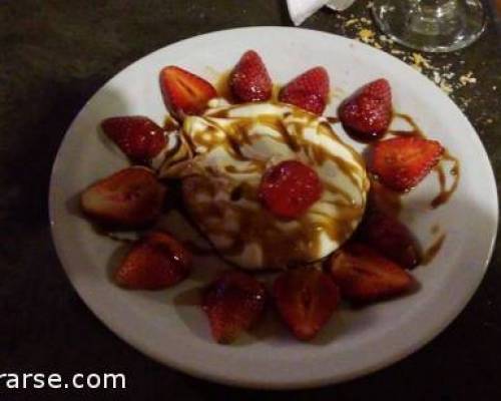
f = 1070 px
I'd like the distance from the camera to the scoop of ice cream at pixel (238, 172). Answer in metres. around 0.58 m
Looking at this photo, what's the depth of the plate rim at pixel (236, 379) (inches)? around 20 in
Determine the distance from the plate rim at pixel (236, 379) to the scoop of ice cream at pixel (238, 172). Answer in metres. around 0.12 m
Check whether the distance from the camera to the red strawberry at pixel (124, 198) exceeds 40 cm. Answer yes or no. yes
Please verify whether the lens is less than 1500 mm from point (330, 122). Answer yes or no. yes
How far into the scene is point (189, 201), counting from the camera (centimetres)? around 58 cm
